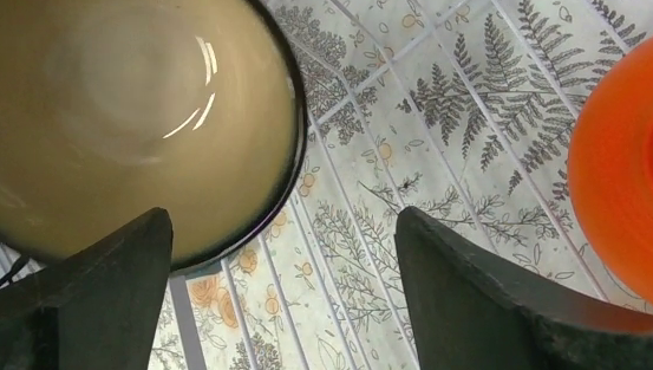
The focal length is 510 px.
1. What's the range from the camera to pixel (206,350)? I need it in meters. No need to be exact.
Pixel (206,350) has a depth from the camera of 0.40 meters.
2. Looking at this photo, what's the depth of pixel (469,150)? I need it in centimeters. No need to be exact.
Seen from the camera, pixel (469,150) lies at a depth of 28 centimeters.
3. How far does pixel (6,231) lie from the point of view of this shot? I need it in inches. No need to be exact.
In this image, the depth of pixel (6,231) is roughly 6 inches.
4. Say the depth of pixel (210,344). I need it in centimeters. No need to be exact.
The distance between the lens and pixel (210,344) is 40 centimeters.
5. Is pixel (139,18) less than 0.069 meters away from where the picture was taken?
No.
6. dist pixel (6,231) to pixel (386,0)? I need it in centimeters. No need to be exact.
The 3D distance between pixel (6,231) and pixel (386,0) comes to 25 centimeters.
